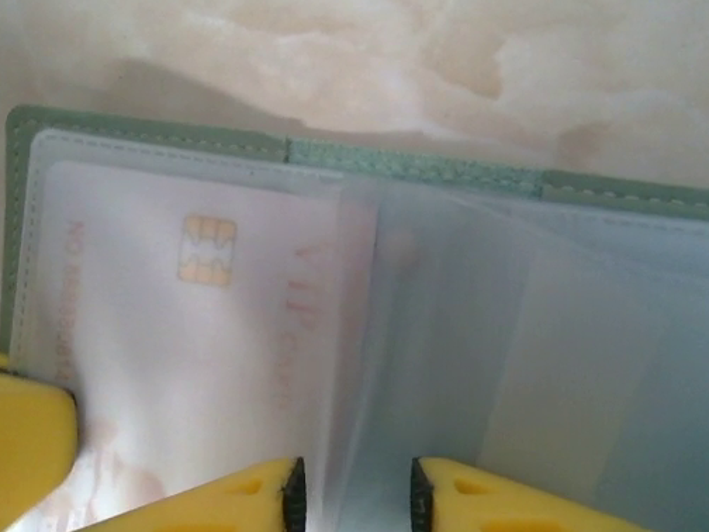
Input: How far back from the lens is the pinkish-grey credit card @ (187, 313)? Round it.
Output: 0.10 m or so.
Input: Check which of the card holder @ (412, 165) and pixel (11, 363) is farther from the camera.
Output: My answer is pixel (11, 363).
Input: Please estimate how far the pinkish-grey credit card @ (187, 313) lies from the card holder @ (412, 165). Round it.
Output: Close to 0.05 m.
